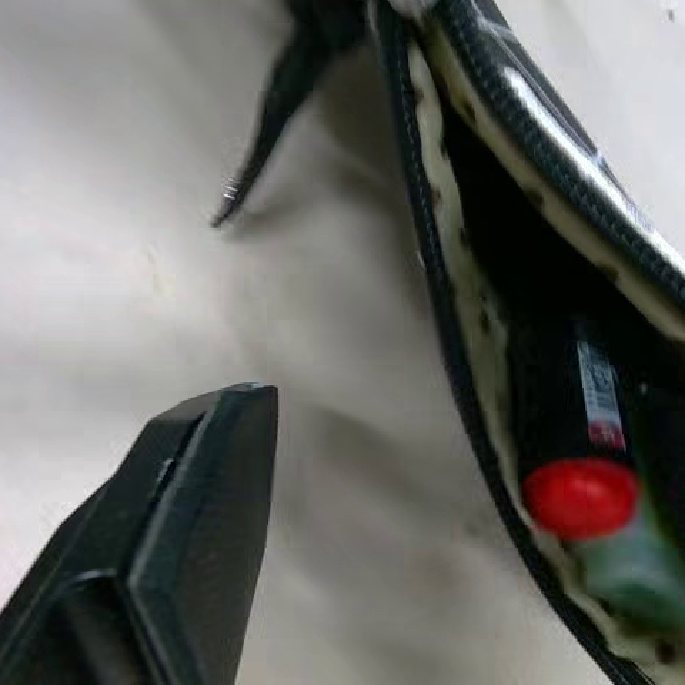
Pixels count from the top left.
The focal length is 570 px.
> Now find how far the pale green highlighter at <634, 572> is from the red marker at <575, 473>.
0.8 inches
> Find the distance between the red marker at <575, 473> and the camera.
3.3 inches
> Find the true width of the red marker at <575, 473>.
0.7 inches
